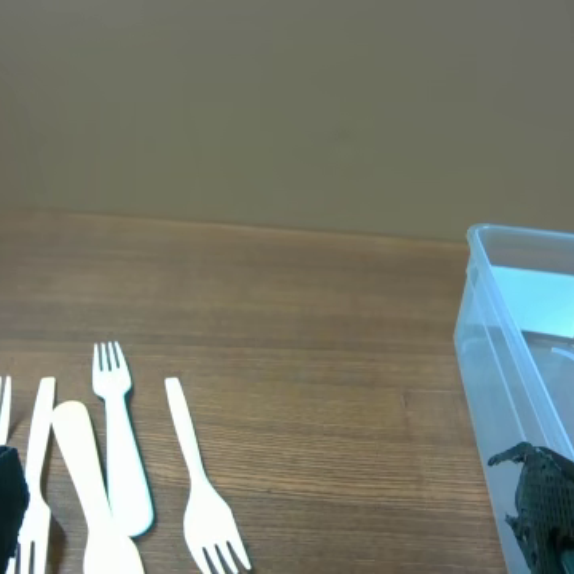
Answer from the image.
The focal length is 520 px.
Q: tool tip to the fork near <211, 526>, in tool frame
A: left 1.3in / down 6.2in / forward 4.6in
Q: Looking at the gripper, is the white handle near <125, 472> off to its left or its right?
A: left
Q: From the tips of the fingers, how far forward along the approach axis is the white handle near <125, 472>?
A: approximately 5.7in
